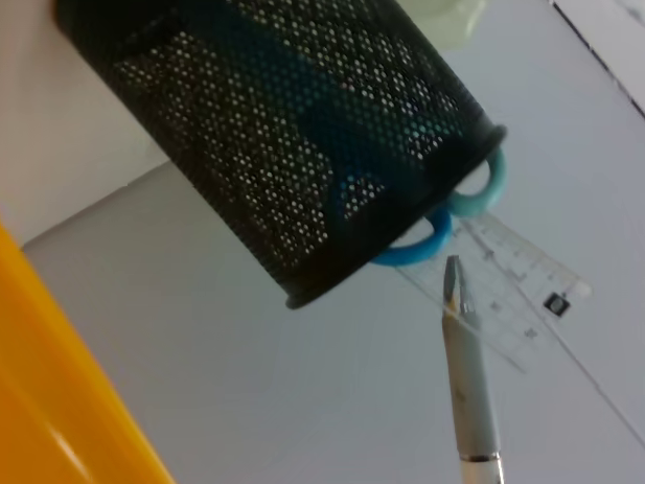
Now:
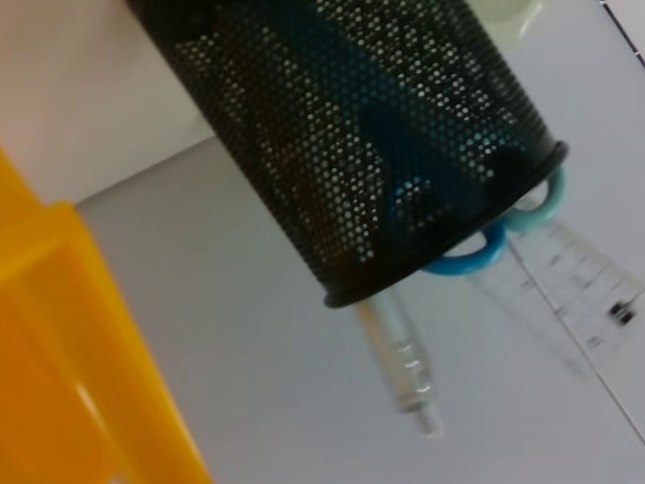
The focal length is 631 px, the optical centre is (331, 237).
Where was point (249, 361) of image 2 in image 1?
[231, 380]
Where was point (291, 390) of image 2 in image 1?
[276, 406]
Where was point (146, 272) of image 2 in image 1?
[121, 298]
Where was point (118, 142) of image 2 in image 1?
[82, 167]
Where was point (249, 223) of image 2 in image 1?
[222, 242]
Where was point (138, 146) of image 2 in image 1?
[103, 171]
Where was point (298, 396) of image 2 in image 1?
[283, 412]
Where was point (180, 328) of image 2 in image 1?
[158, 352]
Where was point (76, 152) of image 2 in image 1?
[39, 178]
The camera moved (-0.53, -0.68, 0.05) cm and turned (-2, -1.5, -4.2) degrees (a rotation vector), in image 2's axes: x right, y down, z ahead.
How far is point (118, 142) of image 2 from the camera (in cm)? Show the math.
In image 1: (82, 167)
Lens distortion: small
Without the rotation = (82, 167) rotated by (2, 1.5, 4.2) degrees = (106, 128)
Disparity in y = 128 - 142 = -14 px
Pixels from centre = 128 - 237 = -109 px
Depth = (focal length · move down - pixels from centre · move ahead) / disparity = (631 · (-0.68) - (-109) · 0.05) / (-14) = (-429.08 - (-5.45)) / (-14) = -423.63 / (-14) = 30.3 cm
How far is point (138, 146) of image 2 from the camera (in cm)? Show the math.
In image 1: (103, 171)
Lens distortion: small
Without the rotation = (103, 171) rotated by (2, 1.5, 4.2) degrees = (127, 133)
Disparity in y = 133 - 146 = -13 px
Pixels from centre = 133 - 237 = -104 px
Depth = (focal length · move down - pixels from centre · move ahead) / disparity = (631 · (-0.68) - (-104) · 0.05) / (-13) = (-429.08 - (-5.2)) / (-13) = -423.88 / (-13) = 32.6 cm
